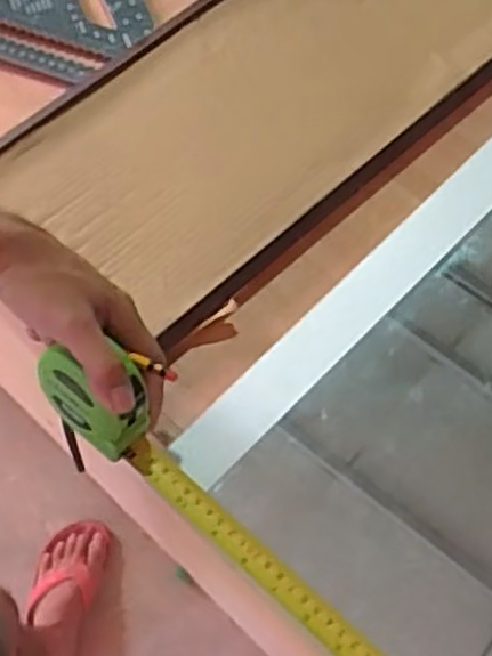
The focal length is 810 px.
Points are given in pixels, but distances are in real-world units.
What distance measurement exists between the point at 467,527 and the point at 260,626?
5.099ft

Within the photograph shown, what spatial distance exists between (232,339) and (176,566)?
801 millimetres

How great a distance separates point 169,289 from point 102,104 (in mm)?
182

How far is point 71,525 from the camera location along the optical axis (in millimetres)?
1324

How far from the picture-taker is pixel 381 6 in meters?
0.73

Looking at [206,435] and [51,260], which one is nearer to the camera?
[51,260]

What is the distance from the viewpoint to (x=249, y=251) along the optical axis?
2.057 feet

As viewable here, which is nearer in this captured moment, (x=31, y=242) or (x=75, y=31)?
(x=31, y=242)

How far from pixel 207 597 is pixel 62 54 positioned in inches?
34.79

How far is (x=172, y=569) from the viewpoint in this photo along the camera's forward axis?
4.299ft

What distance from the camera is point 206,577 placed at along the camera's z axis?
1299 mm

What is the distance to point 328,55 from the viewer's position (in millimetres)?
699

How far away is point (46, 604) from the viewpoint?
1216mm

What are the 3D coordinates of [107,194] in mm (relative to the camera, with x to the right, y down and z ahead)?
(-110, -106, 646)

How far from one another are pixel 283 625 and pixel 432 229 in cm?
84.7

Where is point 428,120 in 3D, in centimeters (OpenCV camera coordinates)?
(15.1, -17.2, 67.9)

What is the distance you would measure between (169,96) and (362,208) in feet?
0.61

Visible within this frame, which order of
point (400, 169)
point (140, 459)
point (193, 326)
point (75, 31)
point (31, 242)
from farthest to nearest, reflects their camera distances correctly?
point (75, 31), point (400, 169), point (193, 326), point (140, 459), point (31, 242)

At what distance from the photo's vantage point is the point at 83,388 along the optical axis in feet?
1.63

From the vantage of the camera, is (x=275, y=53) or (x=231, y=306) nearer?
(x=231, y=306)

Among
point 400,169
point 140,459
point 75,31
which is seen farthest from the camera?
point 75,31

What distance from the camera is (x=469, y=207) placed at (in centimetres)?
62.5

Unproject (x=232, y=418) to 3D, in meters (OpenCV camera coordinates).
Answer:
(-0.010, 0.062, 0.557)
